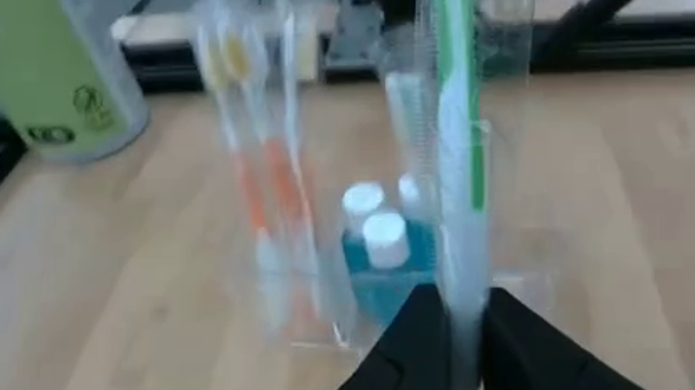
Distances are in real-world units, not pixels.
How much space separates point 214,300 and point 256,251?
2.98 inches

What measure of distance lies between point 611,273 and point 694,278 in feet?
0.172

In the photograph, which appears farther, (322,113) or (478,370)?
(322,113)

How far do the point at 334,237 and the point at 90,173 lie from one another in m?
0.298

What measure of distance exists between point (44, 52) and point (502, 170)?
1.208 feet

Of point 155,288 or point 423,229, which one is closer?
point 423,229

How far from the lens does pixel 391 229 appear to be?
0.277 meters

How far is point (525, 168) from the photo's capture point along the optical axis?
428 millimetres

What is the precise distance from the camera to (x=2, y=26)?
17.11 inches

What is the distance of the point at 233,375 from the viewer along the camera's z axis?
13.46 inches

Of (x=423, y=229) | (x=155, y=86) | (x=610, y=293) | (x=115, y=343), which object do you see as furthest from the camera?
(x=155, y=86)

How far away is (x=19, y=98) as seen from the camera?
0.479m

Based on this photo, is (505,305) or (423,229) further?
(423,229)

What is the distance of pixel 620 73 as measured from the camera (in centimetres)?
49.9

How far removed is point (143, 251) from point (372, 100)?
242 millimetres

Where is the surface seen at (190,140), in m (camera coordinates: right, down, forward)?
(-0.142, -0.050, 0.528)

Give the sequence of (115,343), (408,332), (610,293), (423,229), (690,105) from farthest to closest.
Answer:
1. (690,105)
2. (115,343)
3. (610,293)
4. (423,229)
5. (408,332)

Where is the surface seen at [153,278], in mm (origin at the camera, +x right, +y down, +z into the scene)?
(-138, 60, 411)

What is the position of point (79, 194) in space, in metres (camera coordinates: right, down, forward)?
(-0.226, 0.000, 0.495)

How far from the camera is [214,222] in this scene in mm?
442

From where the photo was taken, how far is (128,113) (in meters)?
0.526

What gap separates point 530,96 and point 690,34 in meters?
0.177

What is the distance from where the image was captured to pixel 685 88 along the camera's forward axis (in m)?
0.466
